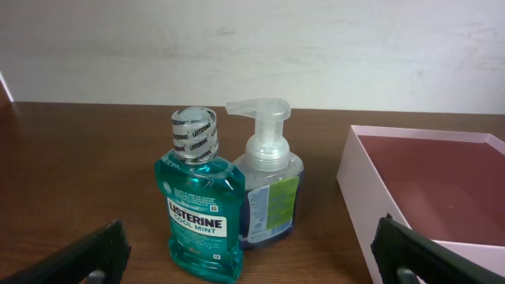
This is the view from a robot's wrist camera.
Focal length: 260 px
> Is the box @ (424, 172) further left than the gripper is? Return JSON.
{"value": false}
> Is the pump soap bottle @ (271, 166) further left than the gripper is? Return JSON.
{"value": false}
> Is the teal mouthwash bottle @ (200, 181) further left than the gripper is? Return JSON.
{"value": true}
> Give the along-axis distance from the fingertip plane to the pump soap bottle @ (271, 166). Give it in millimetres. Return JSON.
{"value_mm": 127}
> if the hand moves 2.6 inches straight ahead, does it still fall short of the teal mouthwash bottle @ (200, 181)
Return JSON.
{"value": true}
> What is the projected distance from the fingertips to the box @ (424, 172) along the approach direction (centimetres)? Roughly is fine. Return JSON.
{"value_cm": 25}
